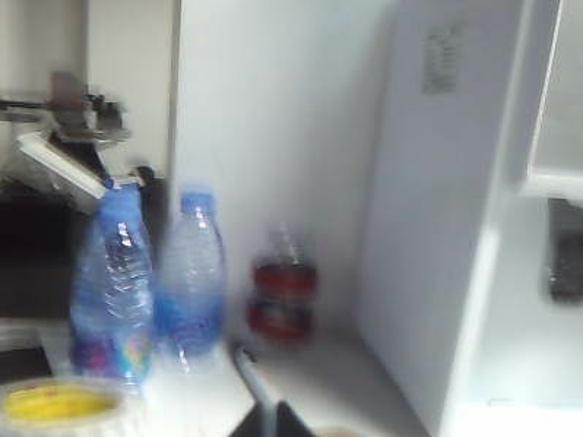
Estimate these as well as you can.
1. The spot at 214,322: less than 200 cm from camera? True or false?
true
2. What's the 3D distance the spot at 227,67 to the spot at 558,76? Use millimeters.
302 mm
